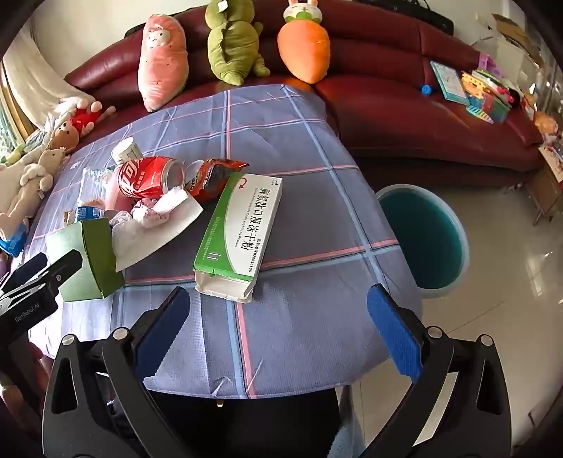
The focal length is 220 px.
Depth of the spot at pixel <202, 88> from the viewer (mm)?
=> 766 mm.
I wonder if the spot at pixel <435, 101> is further away from the camera than the spot at pixel <391, 233>.
=> Yes.
Estimate the distance that separates the spot at pixel <99, 190> and the spot at pixel <136, 308>. In mm, please.
=> 204 mm.
Need the closer of the spot at pixel <99, 190> and the spot at pixel <171, 91> to the camera.
=> The spot at pixel <99, 190>.
Does the camera see the spot at pixel <136, 308> at a greater distance than the spot at pixel <330, 368>?
=> Yes.
